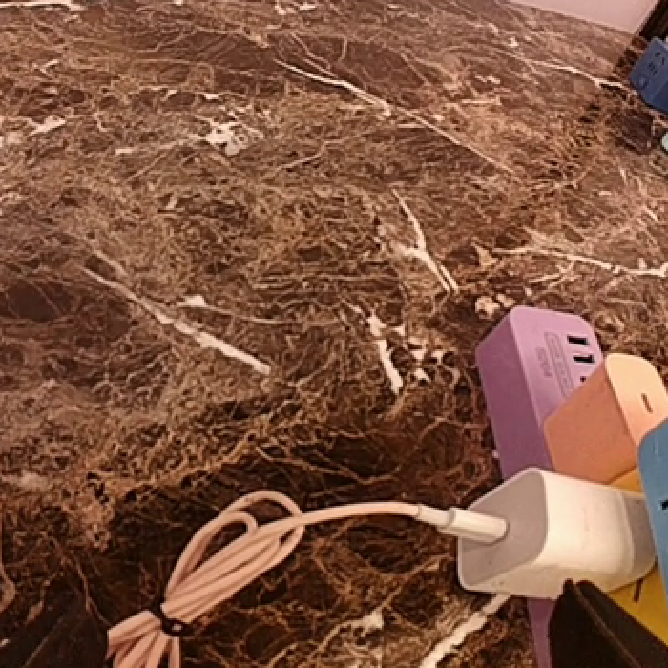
**If a vertical line through the gripper splits the frame and I delete the piece holding the white charger block located at column 573, row 527, is it the left or right piece that gets deleted?**
Right

**Does the purple power strip fail to be nearer the camera than the white charger block located at column 573, row 527?**
Yes

**If you cut the photo in half but wanted to keep the purple power strip, which half would you keep, left or right?**
Right

**If the purple power strip were slid straight up to the top edge of the photo, would it still be in the left half?**
No

